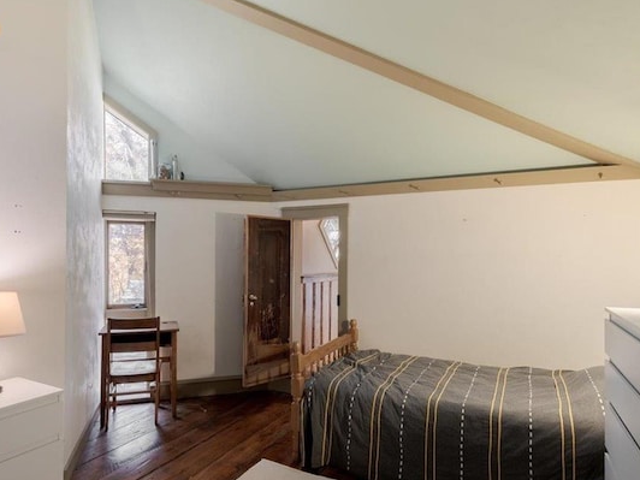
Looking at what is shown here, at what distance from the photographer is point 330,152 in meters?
3.52

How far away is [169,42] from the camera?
10.2ft

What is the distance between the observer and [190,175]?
14.0 ft

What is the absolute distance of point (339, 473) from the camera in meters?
2.55

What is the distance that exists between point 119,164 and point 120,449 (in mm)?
2925

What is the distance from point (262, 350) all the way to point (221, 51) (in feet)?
9.36

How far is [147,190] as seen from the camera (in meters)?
3.91

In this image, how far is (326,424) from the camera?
8.14ft

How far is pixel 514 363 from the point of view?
3.06m

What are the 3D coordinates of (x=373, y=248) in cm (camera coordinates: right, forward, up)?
(53, 373, -9)

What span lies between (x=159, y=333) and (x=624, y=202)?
389 cm

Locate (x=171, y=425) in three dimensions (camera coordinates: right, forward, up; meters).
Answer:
(-1.32, 3.16, -1.64)

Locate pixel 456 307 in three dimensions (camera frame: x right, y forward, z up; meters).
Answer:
(1.20, 3.30, -0.60)

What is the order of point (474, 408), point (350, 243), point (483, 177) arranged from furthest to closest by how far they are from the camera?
1. point (350, 243)
2. point (483, 177)
3. point (474, 408)

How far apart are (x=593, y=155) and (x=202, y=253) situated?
3572mm

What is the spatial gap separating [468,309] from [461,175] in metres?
1.18

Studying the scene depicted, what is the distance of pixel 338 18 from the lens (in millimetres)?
2129

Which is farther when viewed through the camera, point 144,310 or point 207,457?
point 144,310

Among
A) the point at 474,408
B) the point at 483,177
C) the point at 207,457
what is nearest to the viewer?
the point at 474,408

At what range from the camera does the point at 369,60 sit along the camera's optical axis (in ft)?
7.78

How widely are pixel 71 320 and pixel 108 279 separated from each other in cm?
161

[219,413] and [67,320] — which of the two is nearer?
[67,320]

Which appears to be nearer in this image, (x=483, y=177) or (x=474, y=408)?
(x=474, y=408)
